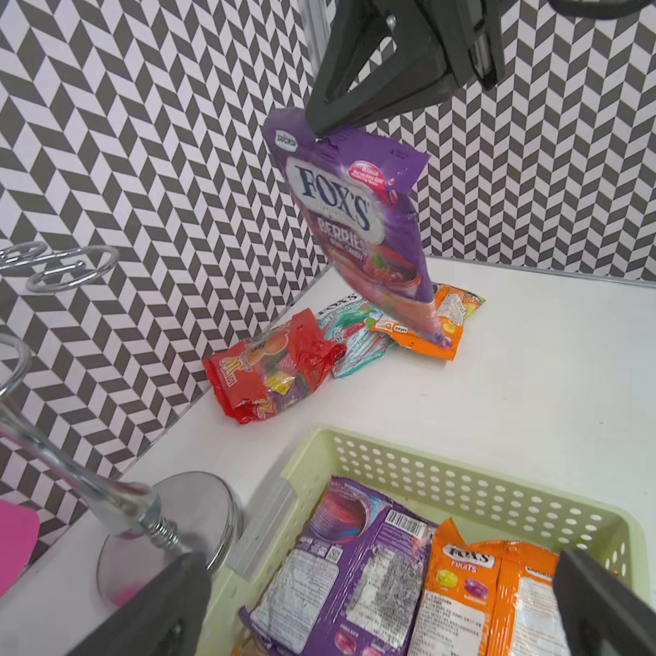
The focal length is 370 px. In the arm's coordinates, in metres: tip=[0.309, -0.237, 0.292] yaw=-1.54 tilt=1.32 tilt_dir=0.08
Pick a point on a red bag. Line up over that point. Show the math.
Red bag: at (272, 369)
Spot straight below the gripper: below the picture
Error right in the picture ≈ -0.159 m
Error up in the picture ≈ 0.308 m
Picture right, in the arm's axes = (cos(yaw), sin(yaw)) = (cos(-1.54), sin(-1.54)) = (0.031, -1.000)
Picture up, in the arm's axes = (-sin(yaw), cos(yaw)) = (1.000, 0.031)
Move = error right × picture right + error up × picture up = -0.159 × (0.031, -1.000) + 0.308 × (1.000, 0.031) = (0.303, 0.169) m
Goal = tip + move = (0.309, -0.237) + (0.303, 0.169) = (0.612, -0.068) m
Distance to move = √(0.303² + 0.169²) = 0.347 m
Lined up before the move (within 0.02 m)? 0.347 ≥ 0.02, so no
